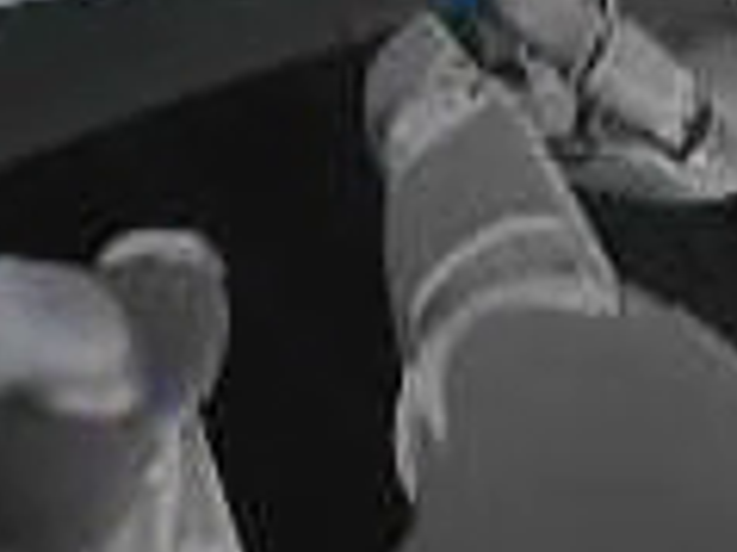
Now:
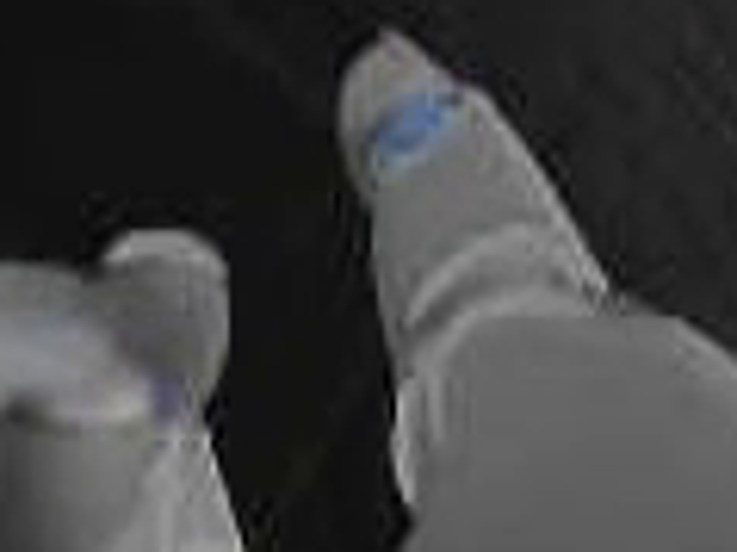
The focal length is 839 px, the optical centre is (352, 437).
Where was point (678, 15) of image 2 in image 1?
[648, 248]
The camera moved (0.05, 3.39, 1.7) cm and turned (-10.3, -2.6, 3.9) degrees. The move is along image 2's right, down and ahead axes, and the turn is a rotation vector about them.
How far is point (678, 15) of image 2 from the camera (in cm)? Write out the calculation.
In image 1: (648, 248)
Lens distortion: too large to triangulate
Depth by eye: about 164.6 cm
